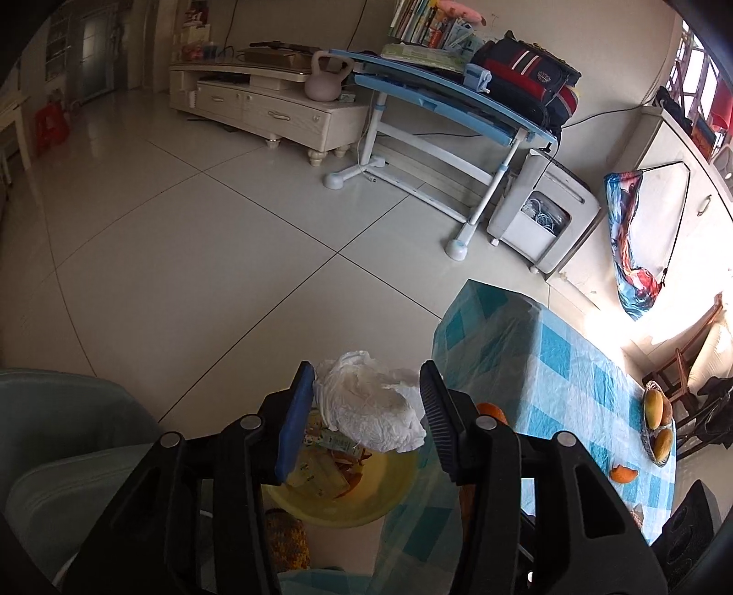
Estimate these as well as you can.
the camera and pixel (201, 93) less than 860 mm apart?
1) No
2) Yes
Answer: 1
Assess if pixel (352, 189) is at a larger distance from the camera than pixel (509, 400).
1) No
2) Yes
Answer: 2
Which is nearer to the camera, would you say: pixel (473, 388) or pixel (484, 272)?
1) pixel (484, 272)
2) pixel (473, 388)
Answer: 2
how much farther is pixel (552, 118) compared to pixel (322, 494)
1) 263 mm
2) 89 mm
3) 52 mm
4) 153 mm
Answer: 4
Length of the straight line joining pixel (552, 118) and pixel (484, 272)?
1) 646 mm
2) 1994 mm
3) 367 mm
4) 1135 mm
Answer: 1
